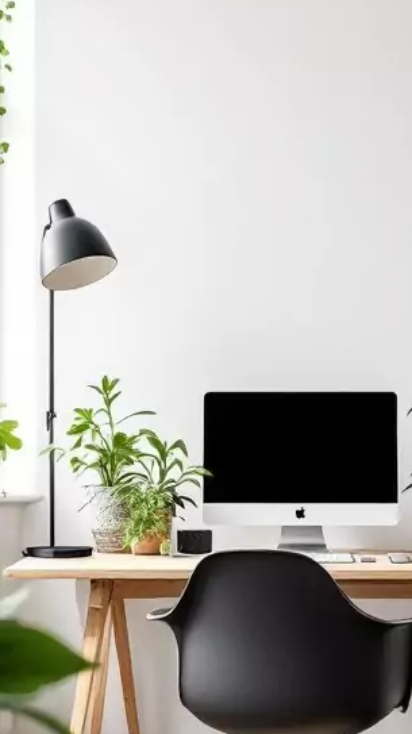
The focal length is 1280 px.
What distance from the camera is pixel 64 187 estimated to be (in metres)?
3.75

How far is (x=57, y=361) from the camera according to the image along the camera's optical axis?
3729 millimetres

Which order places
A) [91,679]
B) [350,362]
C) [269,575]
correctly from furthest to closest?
[350,362] → [91,679] → [269,575]

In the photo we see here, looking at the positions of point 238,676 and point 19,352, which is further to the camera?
point 19,352

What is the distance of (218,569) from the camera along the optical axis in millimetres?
2663

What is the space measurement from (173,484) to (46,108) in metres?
1.17

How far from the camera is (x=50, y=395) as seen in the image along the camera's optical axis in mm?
3617

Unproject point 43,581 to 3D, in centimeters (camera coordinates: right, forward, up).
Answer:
(-47, 370, -62)

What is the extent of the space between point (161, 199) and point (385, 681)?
5.39 ft

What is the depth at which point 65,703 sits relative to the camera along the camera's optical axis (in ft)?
12.0

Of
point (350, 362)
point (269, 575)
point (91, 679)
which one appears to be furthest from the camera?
point (350, 362)

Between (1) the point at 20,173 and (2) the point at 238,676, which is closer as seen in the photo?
(2) the point at 238,676

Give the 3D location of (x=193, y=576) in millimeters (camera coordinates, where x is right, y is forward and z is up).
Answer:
(-26, 2686, -442)

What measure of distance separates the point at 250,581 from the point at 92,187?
152 centimetres

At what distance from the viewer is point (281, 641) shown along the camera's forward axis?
8.66 ft

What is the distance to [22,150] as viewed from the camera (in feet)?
12.5

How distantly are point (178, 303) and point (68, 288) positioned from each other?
390 millimetres

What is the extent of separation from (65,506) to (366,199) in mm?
1242

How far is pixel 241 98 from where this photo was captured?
3.73 meters

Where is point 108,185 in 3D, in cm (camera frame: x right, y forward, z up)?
(-28, 374, 52)

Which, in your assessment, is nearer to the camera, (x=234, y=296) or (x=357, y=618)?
(x=357, y=618)

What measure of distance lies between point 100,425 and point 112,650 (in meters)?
0.66

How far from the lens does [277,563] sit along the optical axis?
2.62m
